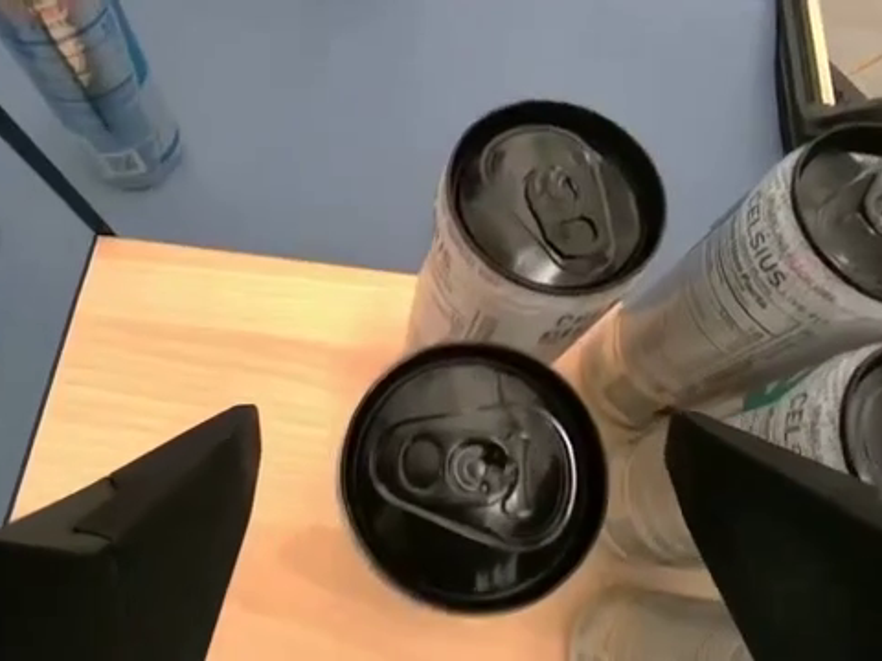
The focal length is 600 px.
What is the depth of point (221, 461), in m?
0.086
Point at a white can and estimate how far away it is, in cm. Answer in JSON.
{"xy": [640, 625], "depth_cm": 21.0}
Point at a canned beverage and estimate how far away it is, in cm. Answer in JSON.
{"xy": [68, 37], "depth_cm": 25.2}
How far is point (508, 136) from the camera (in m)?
0.148
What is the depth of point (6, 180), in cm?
34.3
